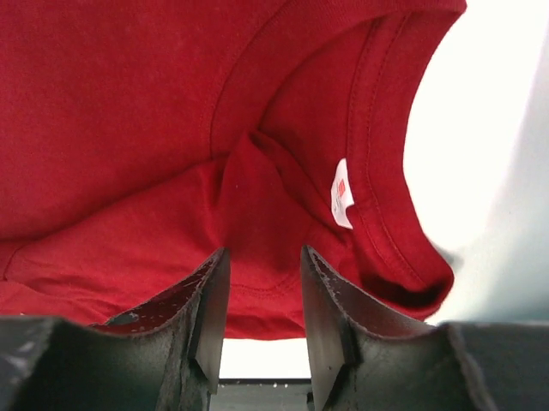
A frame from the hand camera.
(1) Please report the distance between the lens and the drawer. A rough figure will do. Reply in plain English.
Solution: The camera can't see the drawer from here.
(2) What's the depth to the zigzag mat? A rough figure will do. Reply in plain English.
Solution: No zigzag mat in view, so I can't say.
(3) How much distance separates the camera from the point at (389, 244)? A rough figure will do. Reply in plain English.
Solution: It's 7 in away.
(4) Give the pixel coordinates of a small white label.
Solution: (342, 193)
